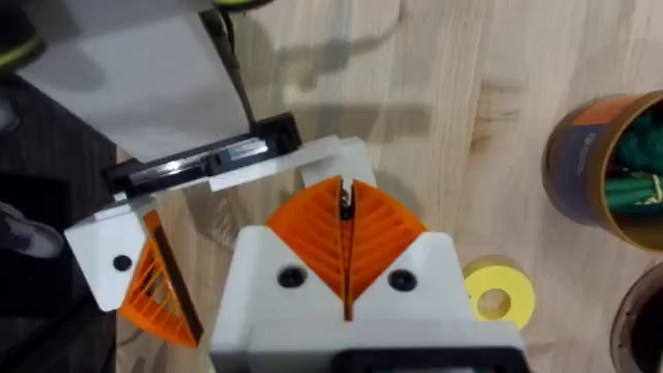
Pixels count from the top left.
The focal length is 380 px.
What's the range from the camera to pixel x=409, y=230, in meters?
About 0.163 meters.

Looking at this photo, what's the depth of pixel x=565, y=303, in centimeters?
About 42.9 centimeters.

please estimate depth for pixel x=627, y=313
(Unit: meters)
About 0.429 meters.

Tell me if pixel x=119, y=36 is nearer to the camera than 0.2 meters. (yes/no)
Yes.

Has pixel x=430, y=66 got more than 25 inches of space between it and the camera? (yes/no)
No.

